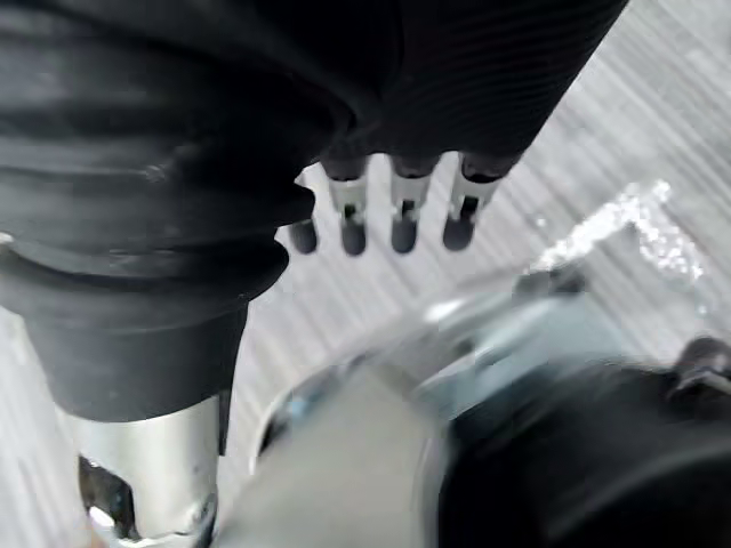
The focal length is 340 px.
Query: Is pixel (x=133, y=494) more distant from the camera than 40 mm?
Result: Yes.
Query: Which object has the greater depth, pixel (x=66, y=531) or pixel (x=358, y=192)?
Result: pixel (x=66, y=531)
Query: What's the z-distance of pixel (x=87, y=192) from the camera, in millimeters?
Result: 48
